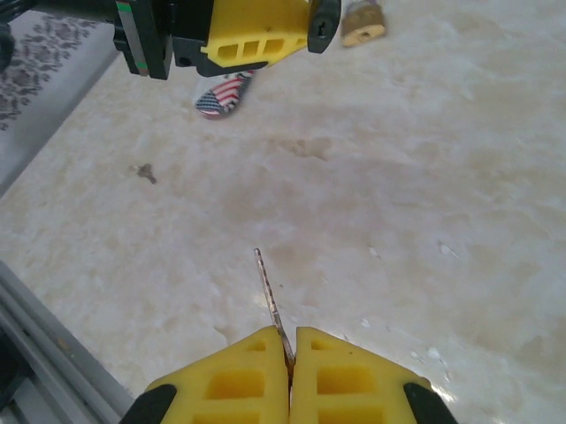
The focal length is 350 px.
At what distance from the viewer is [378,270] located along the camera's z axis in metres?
0.262

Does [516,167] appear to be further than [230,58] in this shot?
Yes

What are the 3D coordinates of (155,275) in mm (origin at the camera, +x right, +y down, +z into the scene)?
(-130, 60, 352)

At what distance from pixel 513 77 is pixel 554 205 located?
127mm

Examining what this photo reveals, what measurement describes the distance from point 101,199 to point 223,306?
0.263 metres

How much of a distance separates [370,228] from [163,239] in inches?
8.60

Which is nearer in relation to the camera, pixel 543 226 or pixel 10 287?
pixel 543 226

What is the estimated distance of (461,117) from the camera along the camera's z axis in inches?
11.63

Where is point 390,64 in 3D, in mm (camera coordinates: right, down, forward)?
(111, -156, 358)

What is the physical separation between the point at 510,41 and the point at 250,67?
268 mm

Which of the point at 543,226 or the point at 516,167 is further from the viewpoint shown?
the point at 516,167

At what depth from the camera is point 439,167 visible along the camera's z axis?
28.1 cm

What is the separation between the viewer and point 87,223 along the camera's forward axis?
1.452 feet

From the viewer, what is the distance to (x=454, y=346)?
0.219m

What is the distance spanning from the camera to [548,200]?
23.7 cm

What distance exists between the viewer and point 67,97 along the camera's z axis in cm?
68.6

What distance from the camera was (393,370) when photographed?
69 millimetres

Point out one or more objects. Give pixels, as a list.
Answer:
- key (268, 287)
